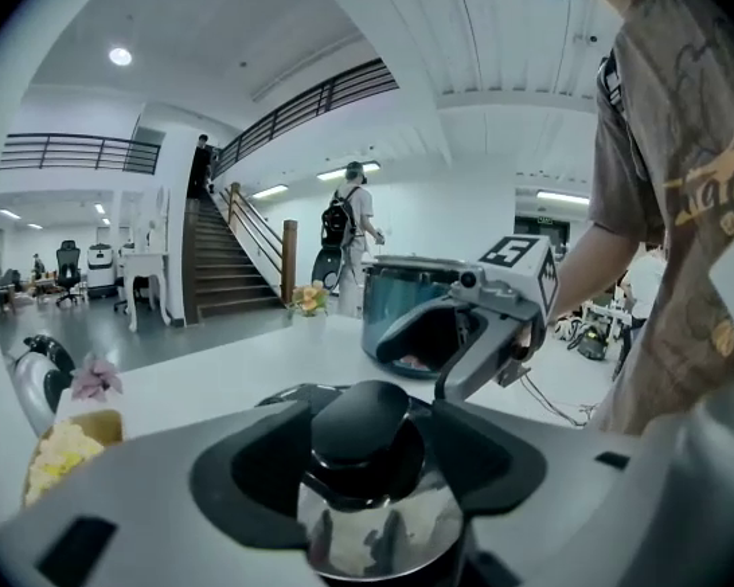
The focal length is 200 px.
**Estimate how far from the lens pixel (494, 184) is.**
2486 millimeters

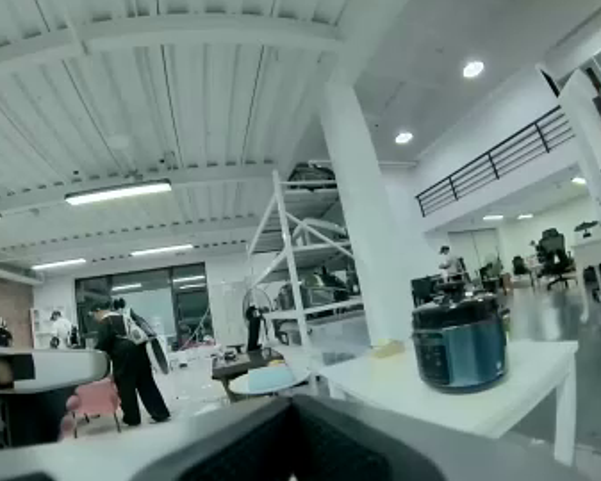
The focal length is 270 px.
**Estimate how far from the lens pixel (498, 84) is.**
5533 millimeters

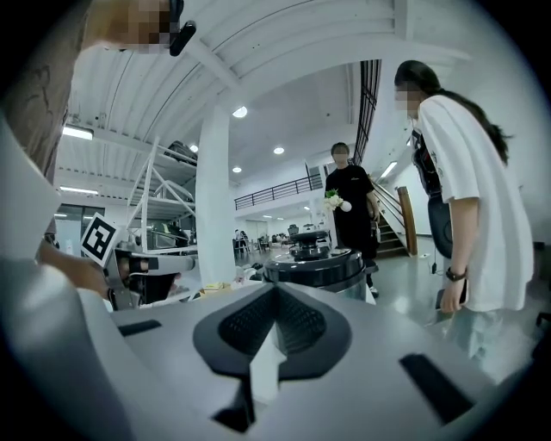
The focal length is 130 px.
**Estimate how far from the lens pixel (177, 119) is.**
1402 millimeters

